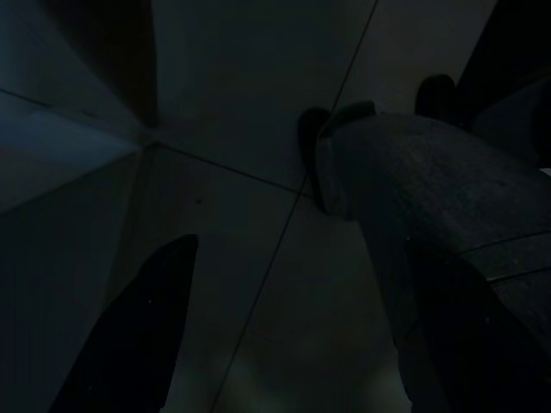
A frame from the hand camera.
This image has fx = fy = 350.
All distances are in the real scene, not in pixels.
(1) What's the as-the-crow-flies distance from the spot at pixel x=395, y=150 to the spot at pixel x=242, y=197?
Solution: 44.3 cm
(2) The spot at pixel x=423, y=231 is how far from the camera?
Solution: 12.8 cm
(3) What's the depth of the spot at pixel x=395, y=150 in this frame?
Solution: 18.2 cm
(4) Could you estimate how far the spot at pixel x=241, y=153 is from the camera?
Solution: 58.7 cm
